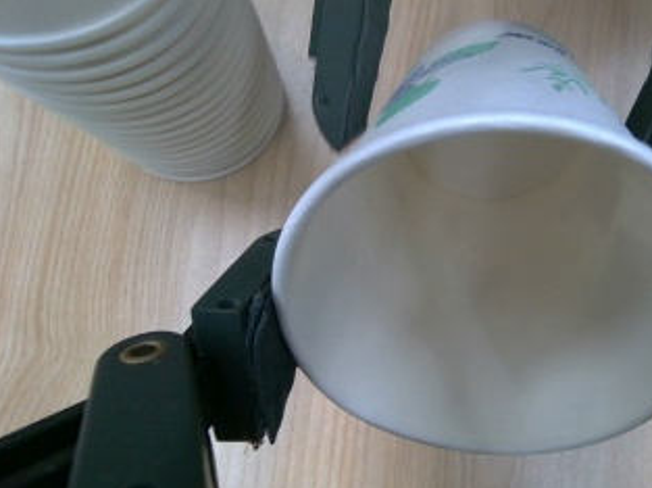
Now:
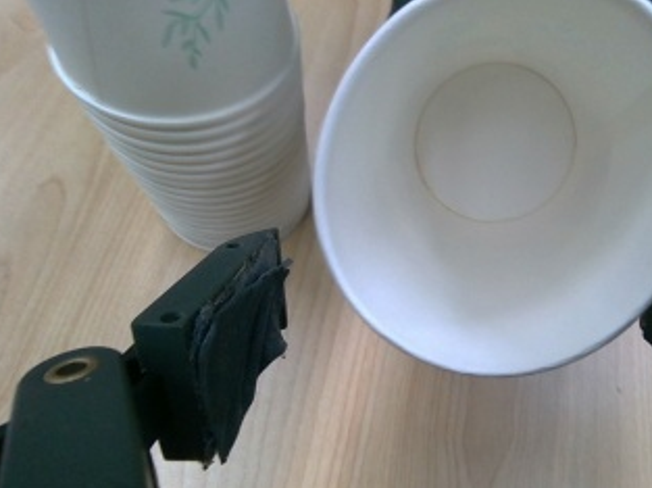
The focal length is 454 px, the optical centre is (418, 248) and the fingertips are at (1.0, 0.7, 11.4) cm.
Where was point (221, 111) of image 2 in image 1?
[129, 6]
